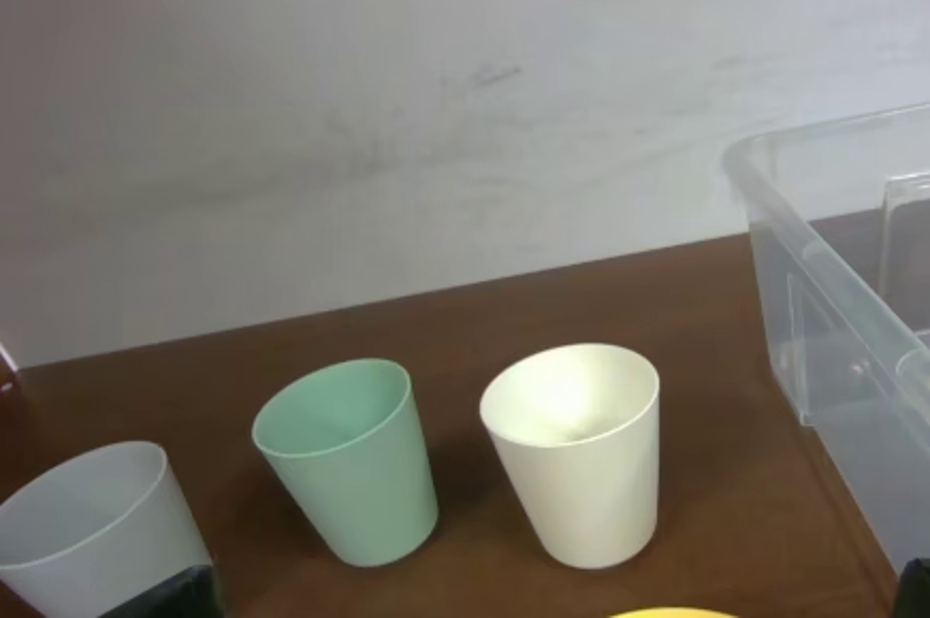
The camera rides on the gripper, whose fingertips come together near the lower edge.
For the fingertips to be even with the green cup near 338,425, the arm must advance 24 cm.
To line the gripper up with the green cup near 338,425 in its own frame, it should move 12 cm left and 12 cm down.
